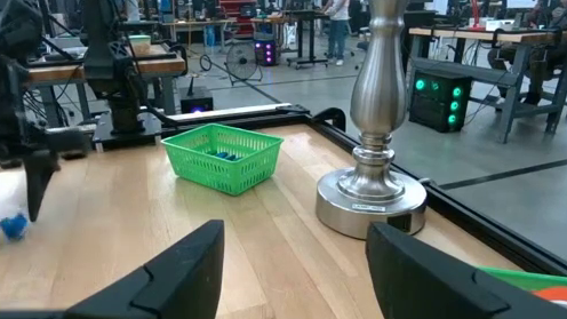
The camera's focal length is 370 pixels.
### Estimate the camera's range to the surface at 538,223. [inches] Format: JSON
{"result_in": 74}

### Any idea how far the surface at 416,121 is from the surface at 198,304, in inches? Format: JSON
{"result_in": 140}

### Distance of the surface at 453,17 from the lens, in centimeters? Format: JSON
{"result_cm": 293}

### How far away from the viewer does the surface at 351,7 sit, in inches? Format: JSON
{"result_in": 193}

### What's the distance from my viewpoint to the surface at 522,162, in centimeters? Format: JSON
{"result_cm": 257}

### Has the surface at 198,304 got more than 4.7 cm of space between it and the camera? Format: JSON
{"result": true}

